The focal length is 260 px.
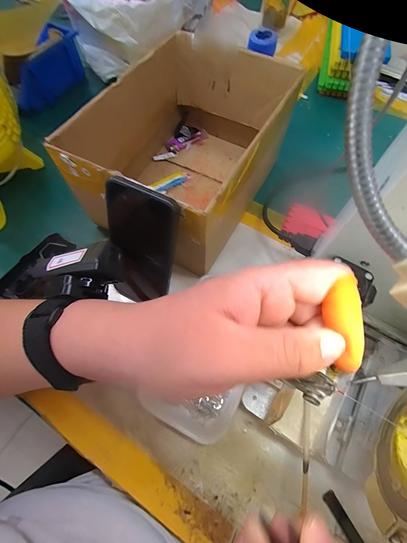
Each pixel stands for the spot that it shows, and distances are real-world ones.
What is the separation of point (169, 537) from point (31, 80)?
0.705 metres

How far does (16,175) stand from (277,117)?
426 millimetres

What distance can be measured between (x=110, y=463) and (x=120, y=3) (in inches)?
25.73

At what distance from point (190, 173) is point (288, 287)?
0.360 metres

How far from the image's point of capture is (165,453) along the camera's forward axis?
277mm

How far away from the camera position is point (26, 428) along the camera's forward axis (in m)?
0.954

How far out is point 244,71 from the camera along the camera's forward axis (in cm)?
36.1

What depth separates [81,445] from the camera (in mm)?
280

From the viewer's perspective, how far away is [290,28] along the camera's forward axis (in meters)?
0.631

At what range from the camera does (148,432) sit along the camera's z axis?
283 mm

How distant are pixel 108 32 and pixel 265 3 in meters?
0.386

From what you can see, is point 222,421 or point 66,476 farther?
point 66,476

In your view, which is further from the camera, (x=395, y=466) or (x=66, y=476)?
(x=66, y=476)

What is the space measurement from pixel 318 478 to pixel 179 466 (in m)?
0.144

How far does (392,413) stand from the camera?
0.202 m

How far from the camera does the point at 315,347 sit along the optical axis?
0.399 ft

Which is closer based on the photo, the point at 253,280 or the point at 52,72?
the point at 253,280

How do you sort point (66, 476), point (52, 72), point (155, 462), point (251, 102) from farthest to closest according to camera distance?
point (52, 72)
point (251, 102)
point (66, 476)
point (155, 462)

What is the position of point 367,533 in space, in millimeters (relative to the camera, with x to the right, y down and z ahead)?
(157, 251, 250)

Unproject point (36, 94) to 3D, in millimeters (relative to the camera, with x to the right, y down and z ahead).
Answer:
(-316, -335, 492)

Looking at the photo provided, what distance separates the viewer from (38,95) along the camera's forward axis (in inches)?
19.63

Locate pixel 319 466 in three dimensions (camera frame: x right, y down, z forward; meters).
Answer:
(0.121, 0.204, 0.272)

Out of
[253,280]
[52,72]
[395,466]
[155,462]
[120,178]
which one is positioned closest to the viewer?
[253,280]
